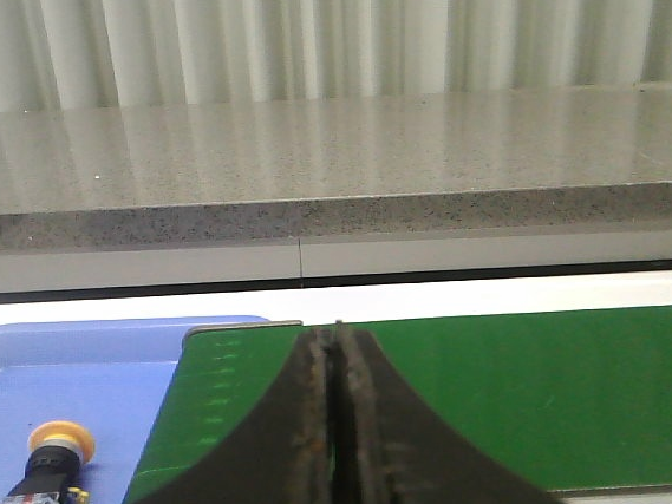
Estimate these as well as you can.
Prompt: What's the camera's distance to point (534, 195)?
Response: 55 cm

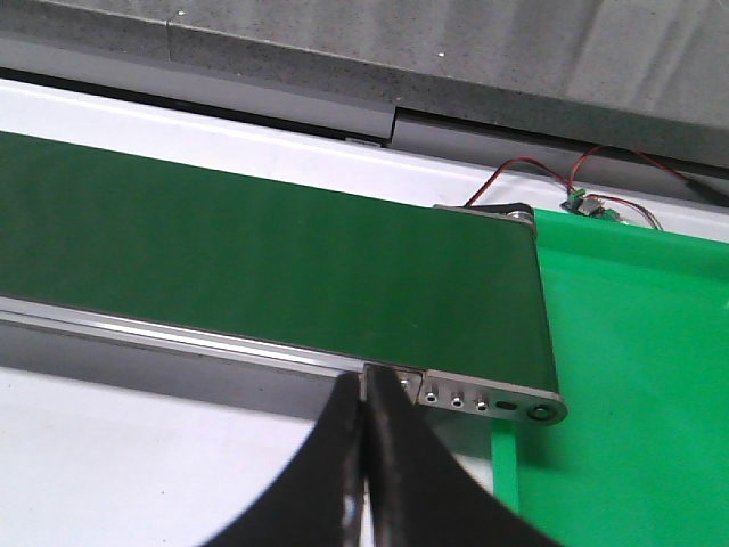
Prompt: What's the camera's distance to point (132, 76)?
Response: 56 cm

